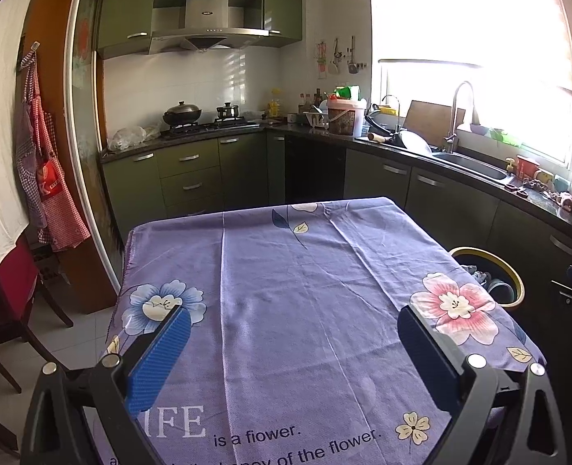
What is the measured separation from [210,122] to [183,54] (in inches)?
28.75

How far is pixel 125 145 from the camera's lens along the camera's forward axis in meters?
1.516

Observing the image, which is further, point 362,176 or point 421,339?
point 362,176

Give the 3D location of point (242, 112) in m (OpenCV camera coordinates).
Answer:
(-0.419, -1.149, 2.216)

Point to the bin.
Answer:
(515, 283)

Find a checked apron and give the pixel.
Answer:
(46,175)

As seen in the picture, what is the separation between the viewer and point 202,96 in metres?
1.954

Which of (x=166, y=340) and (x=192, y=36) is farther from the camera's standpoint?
(x=192, y=36)

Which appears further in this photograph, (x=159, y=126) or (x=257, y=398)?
(x=159, y=126)

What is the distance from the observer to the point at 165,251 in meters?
0.470

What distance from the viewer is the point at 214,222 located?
0.551m

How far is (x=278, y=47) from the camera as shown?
2090 mm

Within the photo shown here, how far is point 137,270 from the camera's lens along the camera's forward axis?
417 mm

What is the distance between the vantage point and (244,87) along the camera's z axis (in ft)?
6.960

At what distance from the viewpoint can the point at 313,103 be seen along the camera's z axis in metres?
1.969

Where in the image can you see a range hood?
(208, 23)

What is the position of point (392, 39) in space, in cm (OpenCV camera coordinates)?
(74.5, -139.6, 129.5)

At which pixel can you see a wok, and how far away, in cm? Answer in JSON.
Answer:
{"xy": [182, 114], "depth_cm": 167.8}

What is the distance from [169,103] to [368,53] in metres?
1.667

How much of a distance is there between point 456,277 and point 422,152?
0.928m

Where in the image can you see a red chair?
[13,286]

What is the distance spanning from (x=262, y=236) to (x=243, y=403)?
345mm
